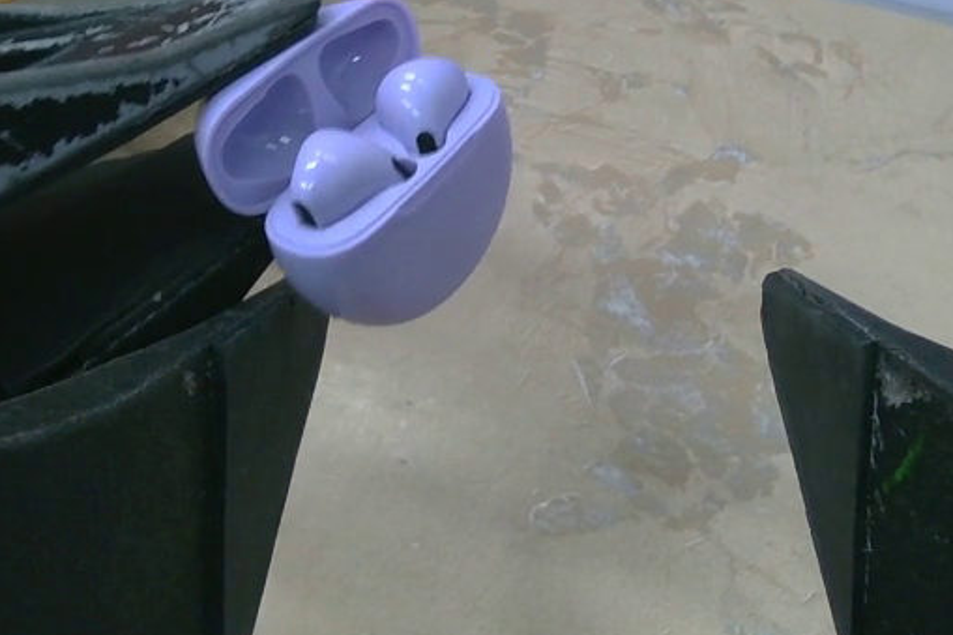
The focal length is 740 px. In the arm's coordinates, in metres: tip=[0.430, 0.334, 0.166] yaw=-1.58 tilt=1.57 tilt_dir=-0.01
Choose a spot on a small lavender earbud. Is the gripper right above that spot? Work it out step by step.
Small lavender earbud: pixel (425, 90)
Going straight down, the gripper lands at: (554, 509)
Gap right in the picture ≈ -0.017 m
Gap up in the picture ≈ 0.008 m
Picture right, in the arm's axes = (cos(yaw), sin(yaw)) = (cos(-1.58), sin(-1.58)) = (-0.009, -1.000)
Picture up, in the arm's axes = (-sin(yaw), cos(yaw)) = (1.000, -0.009)
Move = gap right · picture right + gap up · picture up = -0.017 · (-0.009, -1.000) + 0.008 · (1.000, -0.009) = (0.008, 0.017) m
Goal = tip + move = (0.430, 0.334) + (0.008, 0.017) = (0.438, 0.351) m
Length of the move = √(0.008² + 0.017²) = 0.019 m
Lined up (within 0.02 m)? 0.019 < 0.02, so yes
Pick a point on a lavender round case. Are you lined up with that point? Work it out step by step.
Lavender round case: pixel (388, 263)
Going straight down, the gripper lands at: (554, 509)
Gap right in the picture ≈ -0.023 m
Gap up in the picture ≈ -0.017 m (measured in the arm's xy plane; from this camera angle, the point appears above the landing spot)
Picture right, in the arm's axes = (cos(yaw), sin(yaw)) = (cos(-1.58), sin(-1.58)) = (-0.009, -1.000)
Picture up, in the arm's axes = (-sin(yaw), cos(yaw)) = (1.000, -0.009)
Move = gap right · picture right + gap up · picture up = -0.023 · (-0.009, -1.000) + (-0.017) · (1.000, -0.009) = (-0.017, 0.023) m
Goal = tip + move = (0.430, 0.334) + (-0.017, 0.023) = (0.413, 0.357) m
Length of the move = √((-0.017)² + 0.023²) = 0.029 m
Lined up (within 0.02 m)? 0.029 ≥ 0.02, so no
